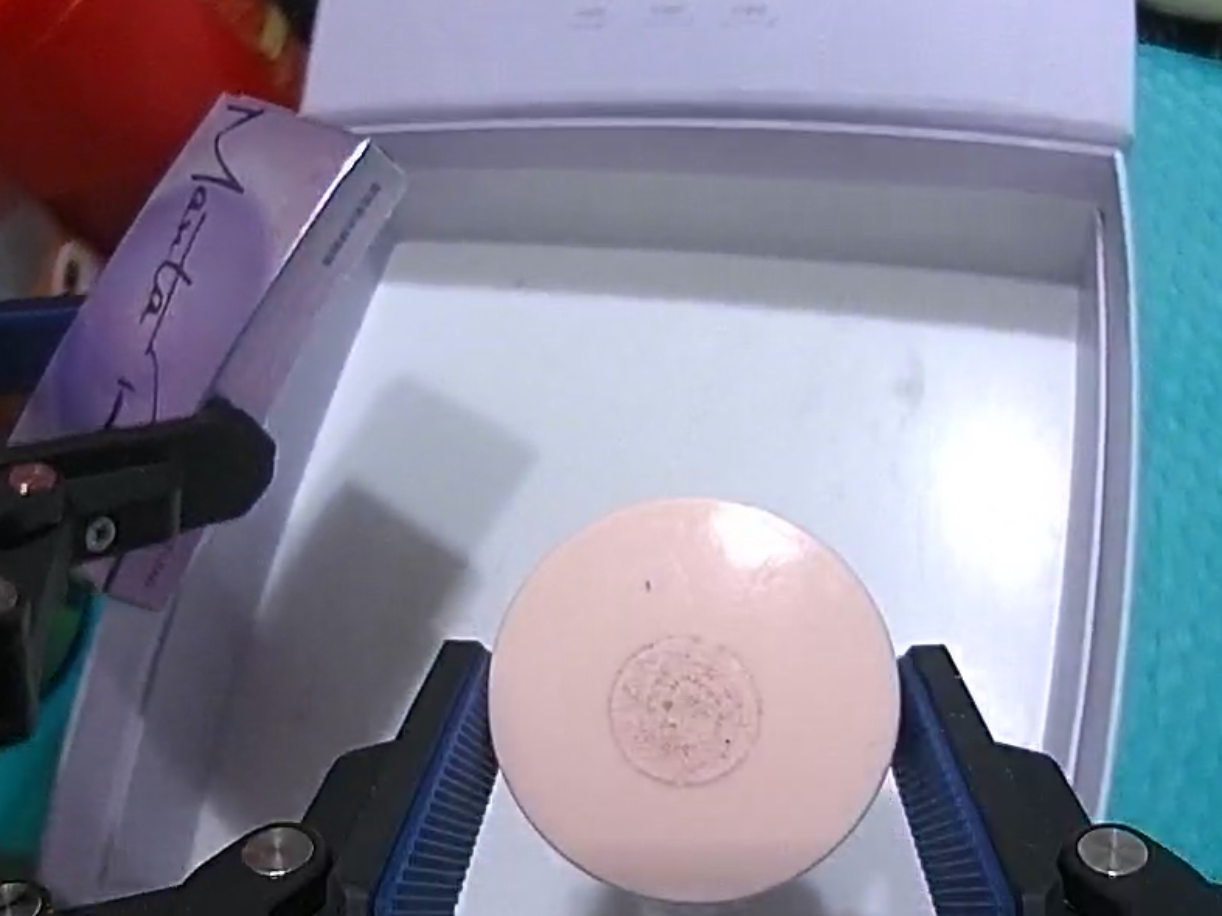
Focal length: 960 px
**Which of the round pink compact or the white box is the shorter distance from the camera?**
the round pink compact

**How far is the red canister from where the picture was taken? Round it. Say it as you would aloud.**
twenty-one centimetres

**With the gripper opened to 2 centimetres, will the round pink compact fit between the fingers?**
no

